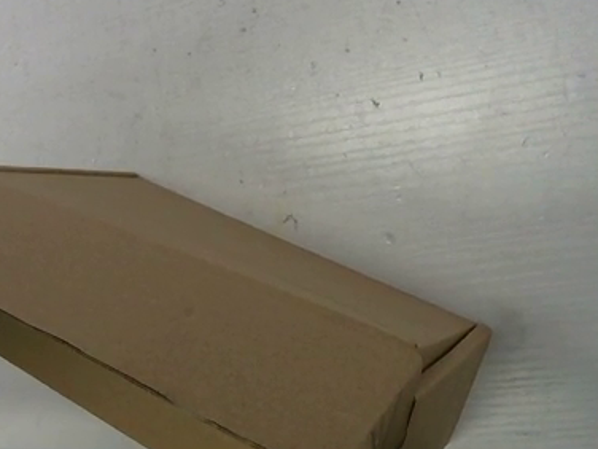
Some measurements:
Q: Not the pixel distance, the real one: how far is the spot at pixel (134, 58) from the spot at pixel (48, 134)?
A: Estimated: 6.5 cm.
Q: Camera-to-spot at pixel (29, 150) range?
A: It's about 33.1 cm away.
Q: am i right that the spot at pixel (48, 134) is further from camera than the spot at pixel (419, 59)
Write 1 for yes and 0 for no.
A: 1
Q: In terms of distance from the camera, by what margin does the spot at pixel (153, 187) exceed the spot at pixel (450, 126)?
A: The spot at pixel (153, 187) is 5.5 cm farther back.
